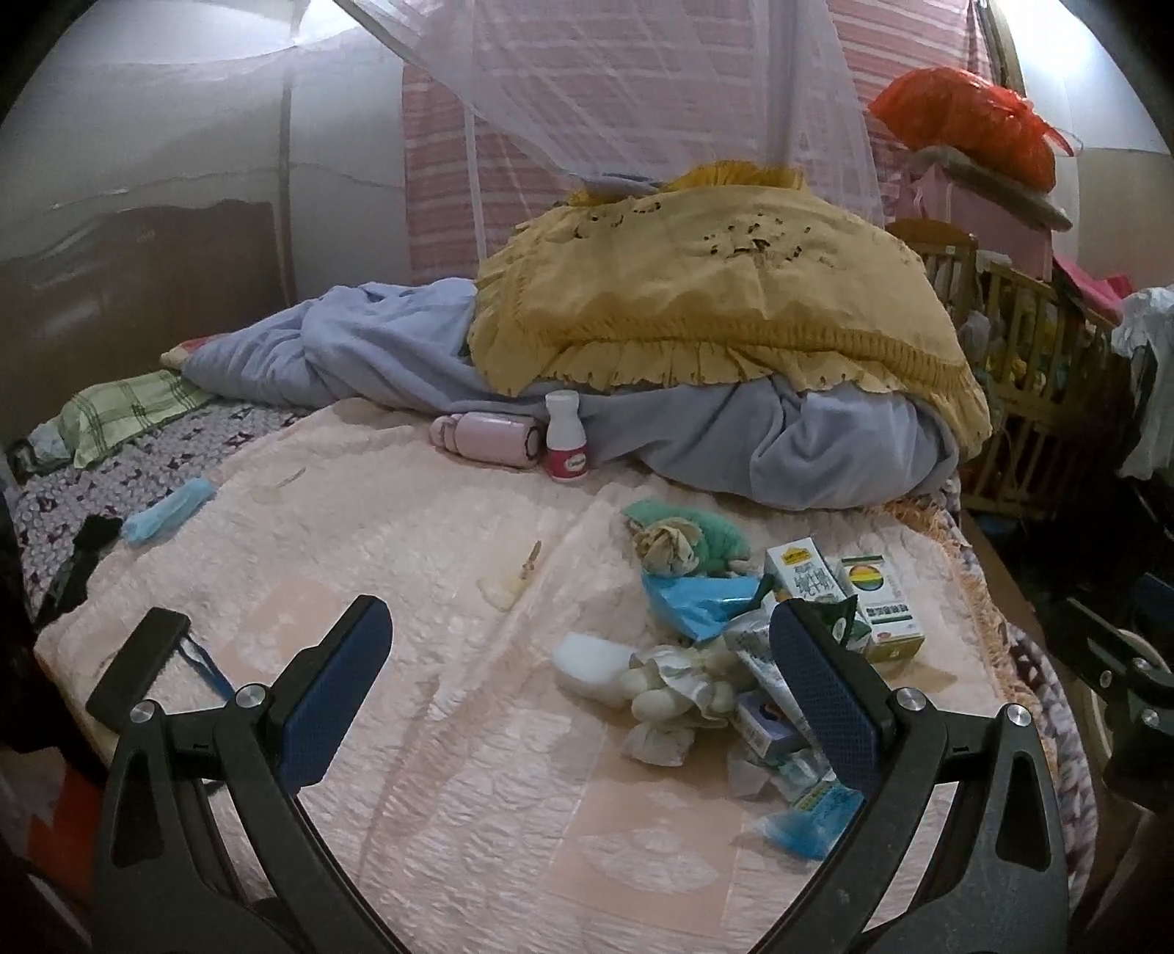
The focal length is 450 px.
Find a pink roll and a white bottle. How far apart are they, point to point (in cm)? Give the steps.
Pink roll: pixel (485, 437), depth ≈ 57.7 cm
White bottle: pixel (566, 437), depth ≈ 54.1 cm
Offset across the image ≈ 10.6 cm
Depth offset = 57.7 − 54.1 = 3.6 cm
Straight-line distance = √(offset across the image² + depth offset²) = √(10.6² + 3.6²) = 11.2 cm
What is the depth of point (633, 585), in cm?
39.6
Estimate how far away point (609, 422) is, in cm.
53.2
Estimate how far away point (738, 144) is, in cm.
47.5
